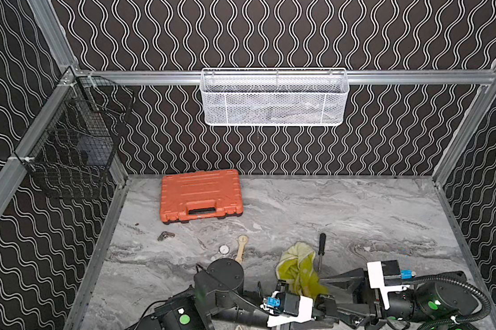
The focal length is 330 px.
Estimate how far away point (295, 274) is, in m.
0.956
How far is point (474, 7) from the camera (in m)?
0.833
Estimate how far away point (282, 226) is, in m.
1.097
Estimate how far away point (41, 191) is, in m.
0.777
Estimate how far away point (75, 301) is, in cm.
98.1
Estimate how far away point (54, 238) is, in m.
0.875
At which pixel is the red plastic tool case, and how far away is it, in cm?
(216, 194), 111.7 cm
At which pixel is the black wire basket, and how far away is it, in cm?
(71, 151), 96.3 cm
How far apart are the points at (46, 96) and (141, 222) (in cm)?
44.2
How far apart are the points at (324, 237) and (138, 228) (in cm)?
60.8
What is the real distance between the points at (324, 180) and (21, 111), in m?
0.917
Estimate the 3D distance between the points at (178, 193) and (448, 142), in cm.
94.4
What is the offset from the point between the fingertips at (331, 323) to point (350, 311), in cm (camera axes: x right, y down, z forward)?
2.8, -2.5, -1.4
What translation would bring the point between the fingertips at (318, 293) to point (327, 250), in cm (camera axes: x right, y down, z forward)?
10.3, -2.0, 46.2
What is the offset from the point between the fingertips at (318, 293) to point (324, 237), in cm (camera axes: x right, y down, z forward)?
9.9, -5.9, 48.1
